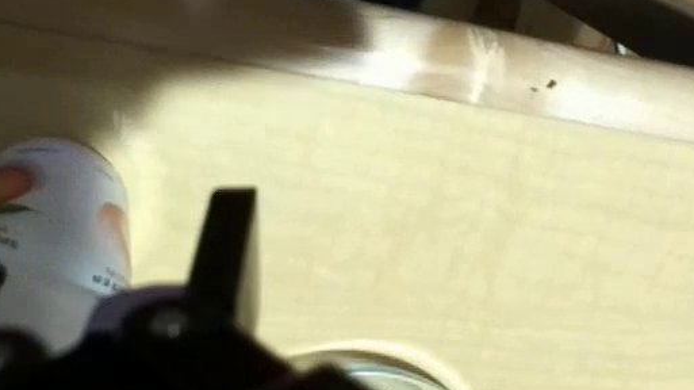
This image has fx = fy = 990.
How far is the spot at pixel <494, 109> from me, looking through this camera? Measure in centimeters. 38.7 cm
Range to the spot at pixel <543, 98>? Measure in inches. 15.3 in
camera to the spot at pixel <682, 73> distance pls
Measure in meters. 0.411 m
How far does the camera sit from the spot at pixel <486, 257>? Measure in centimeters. 41.3 cm
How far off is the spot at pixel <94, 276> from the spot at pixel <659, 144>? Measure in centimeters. 23.9 cm
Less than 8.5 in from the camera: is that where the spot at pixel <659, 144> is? no
